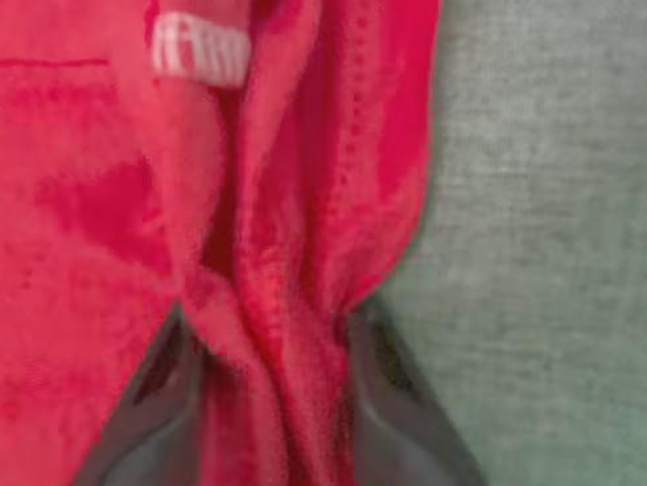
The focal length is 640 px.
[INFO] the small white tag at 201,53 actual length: 1.3 centimeters
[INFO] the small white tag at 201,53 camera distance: 8.1 centimeters
